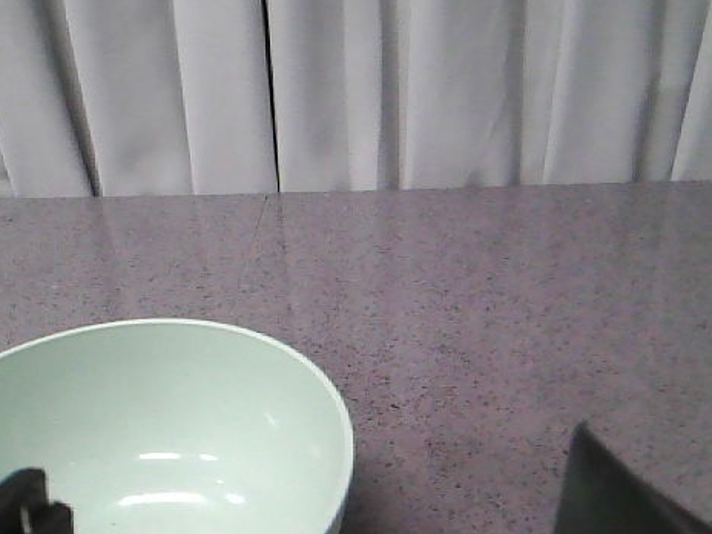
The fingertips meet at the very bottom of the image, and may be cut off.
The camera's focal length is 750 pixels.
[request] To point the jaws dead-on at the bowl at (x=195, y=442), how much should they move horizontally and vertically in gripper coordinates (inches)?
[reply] Left 2.2 inches, down 5.3 inches.
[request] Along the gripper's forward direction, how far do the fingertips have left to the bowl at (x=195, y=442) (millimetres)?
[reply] Roughly 248 millimetres.
